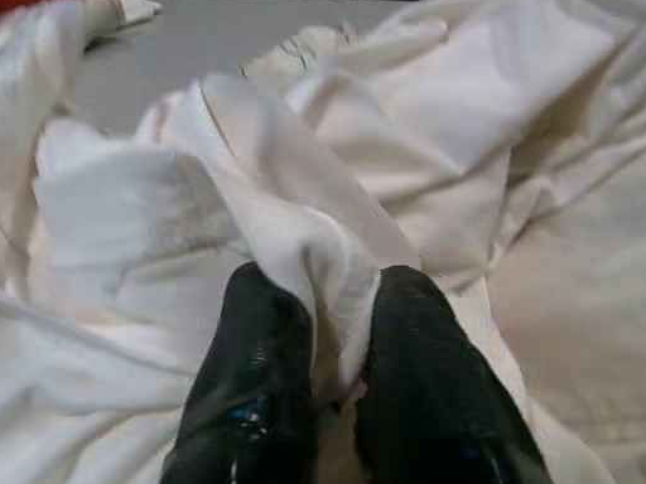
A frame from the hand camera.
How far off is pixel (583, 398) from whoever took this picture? The range from the camera to pixel (583, 398) is 15.9 centimetres.
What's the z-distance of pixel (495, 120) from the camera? The estimated depth of pixel (495, 120) from the camera is 17.5 centimetres.
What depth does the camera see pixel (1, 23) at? The distance between the lens and pixel (1, 23) is 15.4 centimetres.
